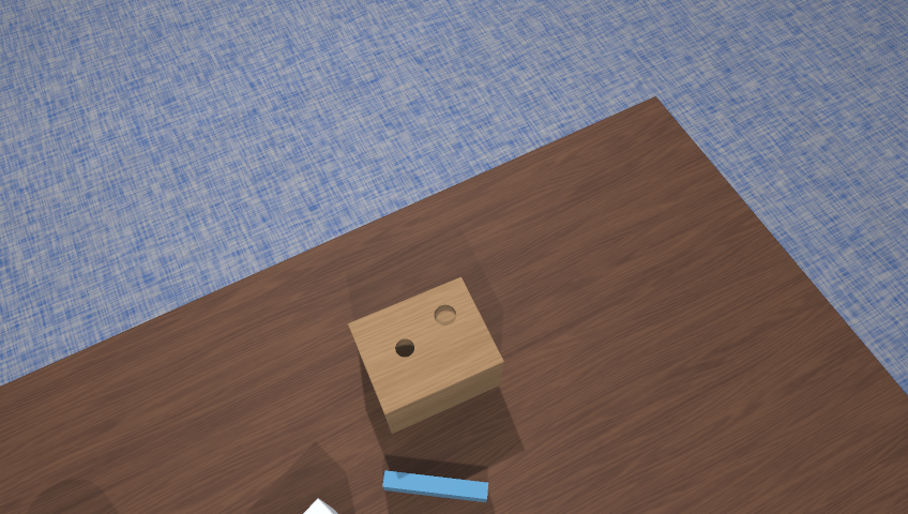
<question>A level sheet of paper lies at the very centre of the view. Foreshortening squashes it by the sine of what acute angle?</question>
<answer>63°</answer>
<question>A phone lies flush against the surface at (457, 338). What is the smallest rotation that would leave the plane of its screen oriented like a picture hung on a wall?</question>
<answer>90°</answer>
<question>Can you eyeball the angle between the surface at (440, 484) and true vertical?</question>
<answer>90°</answer>
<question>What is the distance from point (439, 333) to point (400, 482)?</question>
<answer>12.9 cm</answer>
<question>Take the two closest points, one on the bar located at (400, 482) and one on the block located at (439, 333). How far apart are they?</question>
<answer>3.5 cm</answer>
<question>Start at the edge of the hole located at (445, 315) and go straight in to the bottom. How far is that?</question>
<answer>0.5 cm</answer>
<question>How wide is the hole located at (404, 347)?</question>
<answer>1.6 cm</answer>
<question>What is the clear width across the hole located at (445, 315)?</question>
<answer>1.9 cm</answer>
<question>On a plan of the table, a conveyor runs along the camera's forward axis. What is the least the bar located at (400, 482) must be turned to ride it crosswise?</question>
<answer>6°</answer>
